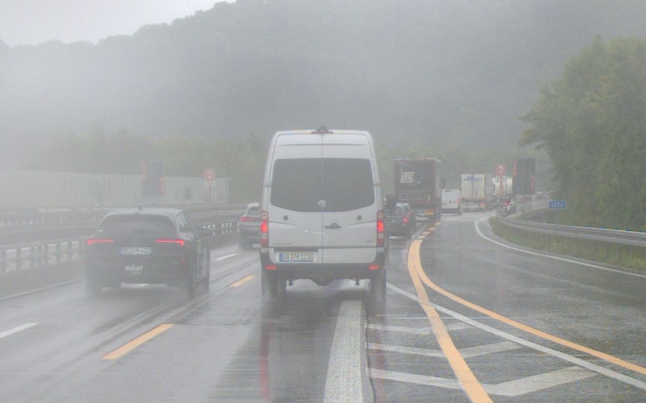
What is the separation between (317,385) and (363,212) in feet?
8.86

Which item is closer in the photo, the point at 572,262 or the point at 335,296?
the point at 335,296

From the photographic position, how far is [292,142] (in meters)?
33.4

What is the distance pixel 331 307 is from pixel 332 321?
0.26m

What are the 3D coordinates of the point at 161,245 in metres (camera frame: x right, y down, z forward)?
(-2.54, 0.68, 34.53)

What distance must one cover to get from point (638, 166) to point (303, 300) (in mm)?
47509

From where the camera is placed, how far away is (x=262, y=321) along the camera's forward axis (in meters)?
33.2

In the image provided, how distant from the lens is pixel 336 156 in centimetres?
3340

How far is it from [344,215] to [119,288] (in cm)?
407

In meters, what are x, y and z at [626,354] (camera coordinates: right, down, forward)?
(3.03, 1.51, 21.89)

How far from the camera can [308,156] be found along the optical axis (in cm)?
3340

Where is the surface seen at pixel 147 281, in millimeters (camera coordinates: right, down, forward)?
(-2775, 1260, 34739)

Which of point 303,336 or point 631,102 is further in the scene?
point 631,102

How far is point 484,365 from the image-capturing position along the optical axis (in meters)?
20.5

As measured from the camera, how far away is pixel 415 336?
33200 mm

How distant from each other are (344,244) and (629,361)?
41.4ft

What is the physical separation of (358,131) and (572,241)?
122ft

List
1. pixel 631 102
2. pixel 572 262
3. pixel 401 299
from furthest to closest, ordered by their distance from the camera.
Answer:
pixel 631 102 > pixel 572 262 > pixel 401 299

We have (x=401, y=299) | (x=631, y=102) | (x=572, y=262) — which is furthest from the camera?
(x=631, y=102)

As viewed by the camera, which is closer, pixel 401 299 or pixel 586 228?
pixel 401 299

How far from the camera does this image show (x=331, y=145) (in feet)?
109

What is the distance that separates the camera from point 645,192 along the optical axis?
75.6 m

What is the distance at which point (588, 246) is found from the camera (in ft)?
209
